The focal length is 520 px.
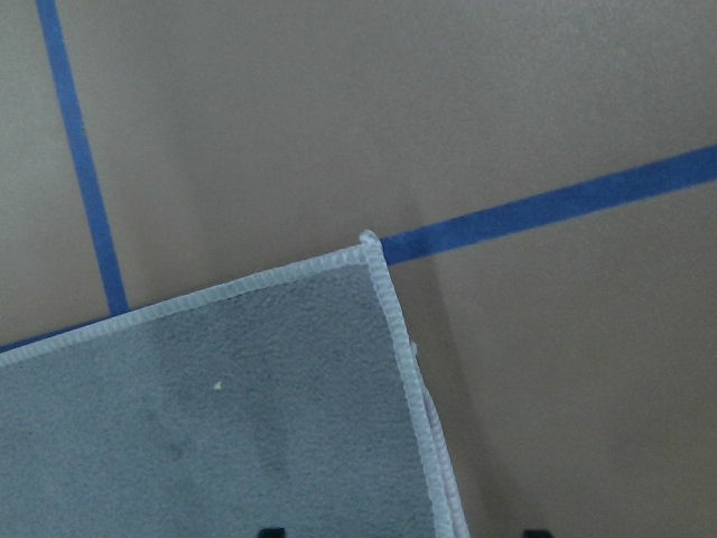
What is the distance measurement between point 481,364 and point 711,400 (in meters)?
0.07

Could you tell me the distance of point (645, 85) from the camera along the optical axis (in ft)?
0.51

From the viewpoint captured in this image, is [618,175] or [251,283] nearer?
[618,175]

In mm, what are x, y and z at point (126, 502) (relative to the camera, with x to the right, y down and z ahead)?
(-98, 99, 217)

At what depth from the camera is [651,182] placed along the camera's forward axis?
6.13 inches

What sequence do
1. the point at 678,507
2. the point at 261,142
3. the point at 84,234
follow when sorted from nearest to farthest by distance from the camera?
the point at 678,507 → the point at 261,142 → the point at 84,234

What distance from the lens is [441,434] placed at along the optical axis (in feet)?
0.58

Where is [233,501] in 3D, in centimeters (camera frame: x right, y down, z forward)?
(-4.8, 9.1, 20.0)

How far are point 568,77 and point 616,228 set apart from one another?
1.94 inches

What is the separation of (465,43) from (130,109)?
0.14 meters

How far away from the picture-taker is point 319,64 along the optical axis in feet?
0.61

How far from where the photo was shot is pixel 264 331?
19.8cm

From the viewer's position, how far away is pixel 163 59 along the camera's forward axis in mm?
207

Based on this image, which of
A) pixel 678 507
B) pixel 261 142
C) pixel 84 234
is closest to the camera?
pixel 678 507

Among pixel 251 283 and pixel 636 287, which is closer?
pixel 636 287

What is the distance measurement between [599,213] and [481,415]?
0.08 metres

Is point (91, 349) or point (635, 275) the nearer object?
point (635, 275)

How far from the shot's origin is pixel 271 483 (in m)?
0.20

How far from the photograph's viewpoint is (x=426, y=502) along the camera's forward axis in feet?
0.58

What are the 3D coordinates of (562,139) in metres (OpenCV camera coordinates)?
(0.064, -0.040, 0.163)

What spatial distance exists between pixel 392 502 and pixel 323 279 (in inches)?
3.24

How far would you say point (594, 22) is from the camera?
0.522 ft

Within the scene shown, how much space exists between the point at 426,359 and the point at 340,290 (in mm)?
39
